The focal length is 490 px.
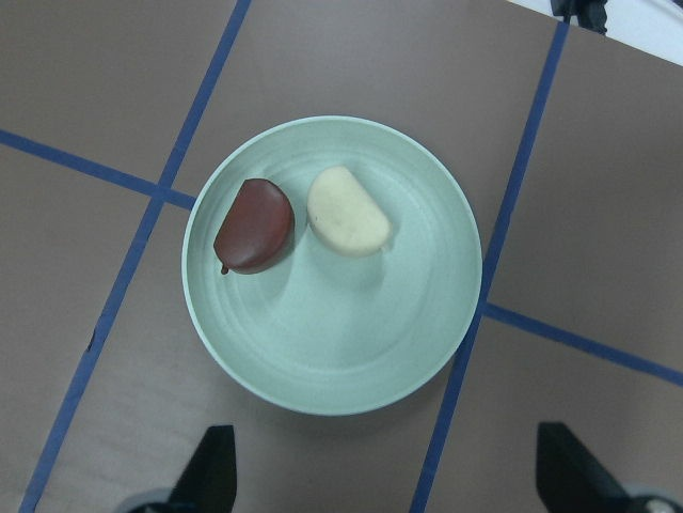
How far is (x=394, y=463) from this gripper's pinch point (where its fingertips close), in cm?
19.4

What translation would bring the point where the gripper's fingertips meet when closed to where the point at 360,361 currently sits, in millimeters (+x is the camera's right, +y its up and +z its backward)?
(-2, -14, -177)

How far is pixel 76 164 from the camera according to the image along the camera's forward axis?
1.151 feet

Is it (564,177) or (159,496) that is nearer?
(159,496)

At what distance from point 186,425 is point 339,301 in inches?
5.19

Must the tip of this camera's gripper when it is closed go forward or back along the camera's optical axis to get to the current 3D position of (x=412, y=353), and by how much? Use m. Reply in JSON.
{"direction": "forward", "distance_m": 0.174}

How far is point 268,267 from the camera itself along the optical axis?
33.4 centimetres

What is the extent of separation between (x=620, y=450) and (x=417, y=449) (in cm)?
14.4

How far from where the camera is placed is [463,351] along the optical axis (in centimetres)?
34.9

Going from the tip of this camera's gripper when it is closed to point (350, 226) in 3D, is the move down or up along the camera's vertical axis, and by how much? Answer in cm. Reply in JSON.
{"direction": "up", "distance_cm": 7.7}

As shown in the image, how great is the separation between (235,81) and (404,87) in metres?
0.128

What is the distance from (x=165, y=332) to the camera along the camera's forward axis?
0.338 metres

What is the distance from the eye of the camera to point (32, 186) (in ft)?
1.137

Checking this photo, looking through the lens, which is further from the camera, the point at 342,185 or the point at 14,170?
the point at 14,170

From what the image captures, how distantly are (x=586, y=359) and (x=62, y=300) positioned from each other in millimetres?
369

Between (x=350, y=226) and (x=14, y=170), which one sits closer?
(x=350, y=226)

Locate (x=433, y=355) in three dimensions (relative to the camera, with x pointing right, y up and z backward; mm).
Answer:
(58, -66, -328)

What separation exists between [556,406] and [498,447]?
0.050m

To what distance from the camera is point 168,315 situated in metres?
0.340

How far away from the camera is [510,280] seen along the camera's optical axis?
0.359 metres

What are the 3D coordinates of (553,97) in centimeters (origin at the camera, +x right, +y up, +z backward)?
(16.1, 12.2, -38.3)

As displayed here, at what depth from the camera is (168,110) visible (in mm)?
361

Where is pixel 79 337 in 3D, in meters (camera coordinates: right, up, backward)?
(-0.181, -0.055, -0.334)

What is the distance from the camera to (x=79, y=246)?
1.125ft

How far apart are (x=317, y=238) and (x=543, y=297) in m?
0.170
